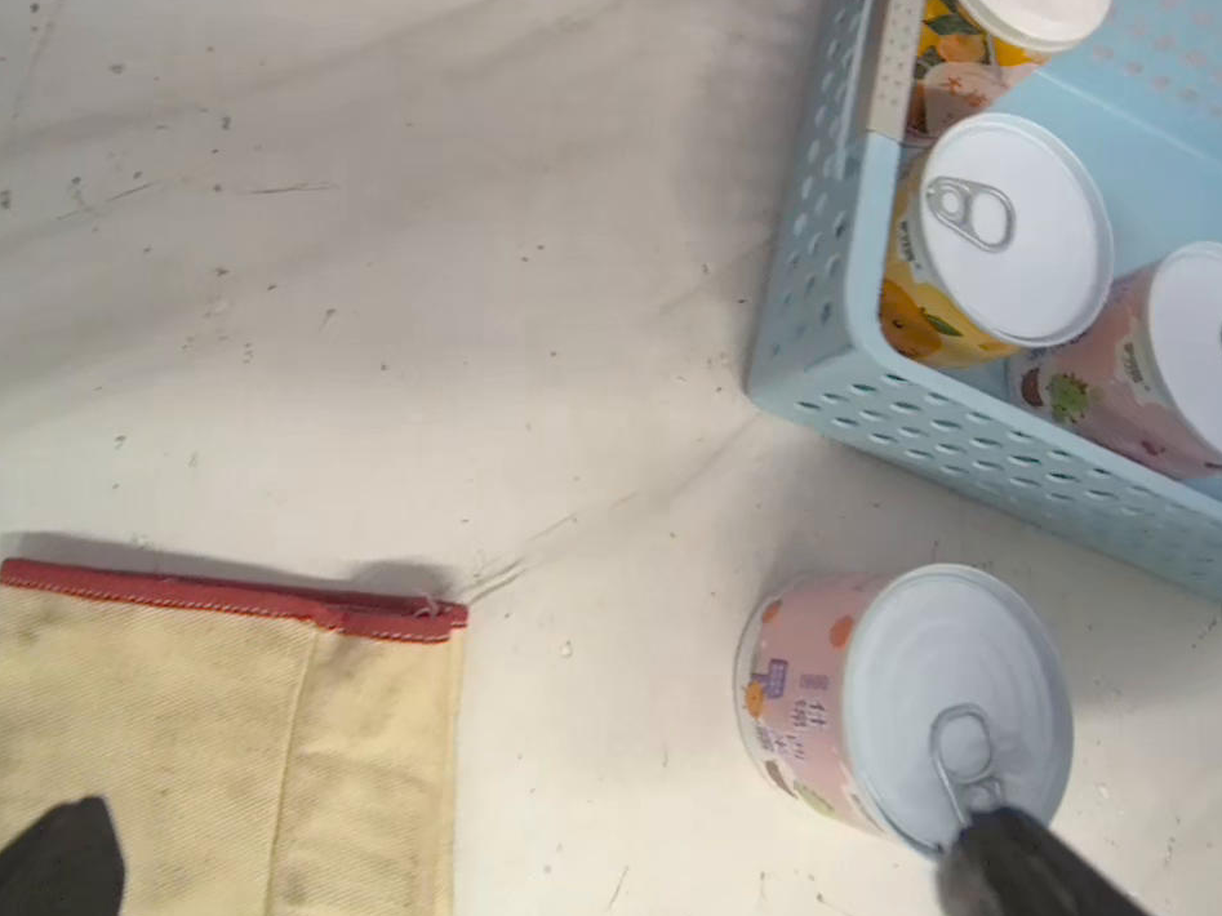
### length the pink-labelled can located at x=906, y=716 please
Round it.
approximately 4 inches

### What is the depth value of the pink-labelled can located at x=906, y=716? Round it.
approximately 9 inches

